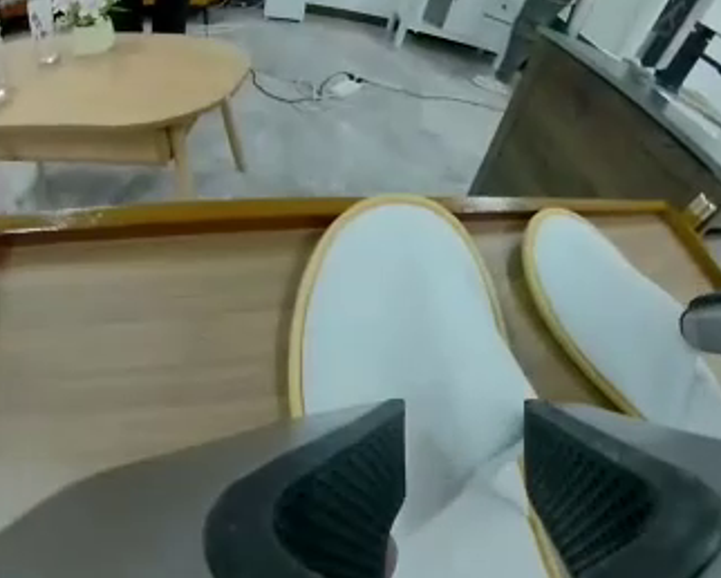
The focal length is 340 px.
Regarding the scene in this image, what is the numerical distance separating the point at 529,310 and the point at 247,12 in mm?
3014

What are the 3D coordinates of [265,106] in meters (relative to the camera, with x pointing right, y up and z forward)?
(-0.461, 0.794, 1.425)

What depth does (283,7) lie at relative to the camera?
2.05 metres

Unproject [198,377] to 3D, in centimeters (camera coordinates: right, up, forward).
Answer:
(-7.2, -3.9, 15.2)

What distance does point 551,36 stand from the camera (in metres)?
0.43

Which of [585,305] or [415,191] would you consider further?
[415,191]

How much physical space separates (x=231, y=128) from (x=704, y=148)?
3.805 feet

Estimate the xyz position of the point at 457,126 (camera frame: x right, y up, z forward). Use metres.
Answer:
(0.485, 0.862, 1.608)

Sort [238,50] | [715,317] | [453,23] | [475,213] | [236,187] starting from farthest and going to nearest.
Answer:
[453,23]
[236,187]
[238,50]
[475,213]
[715,317]

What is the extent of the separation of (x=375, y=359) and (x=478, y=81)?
101.58 inches

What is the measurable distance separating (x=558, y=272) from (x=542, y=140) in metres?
0.45

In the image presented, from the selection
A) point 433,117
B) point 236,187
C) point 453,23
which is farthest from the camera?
point 453,23

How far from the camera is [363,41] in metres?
2.11

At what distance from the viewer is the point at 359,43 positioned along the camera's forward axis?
2067 mm

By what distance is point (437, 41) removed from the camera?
2466 mm

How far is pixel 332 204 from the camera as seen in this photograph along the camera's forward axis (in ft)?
0.63

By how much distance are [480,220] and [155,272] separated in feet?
0.64

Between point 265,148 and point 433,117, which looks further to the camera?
point 433,117

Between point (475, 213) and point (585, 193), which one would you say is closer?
point (475, 213)

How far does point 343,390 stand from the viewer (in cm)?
12.6

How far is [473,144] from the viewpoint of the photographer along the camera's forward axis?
1525 mm

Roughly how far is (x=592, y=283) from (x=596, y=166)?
34.5 cm

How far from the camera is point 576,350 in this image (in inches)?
6.42
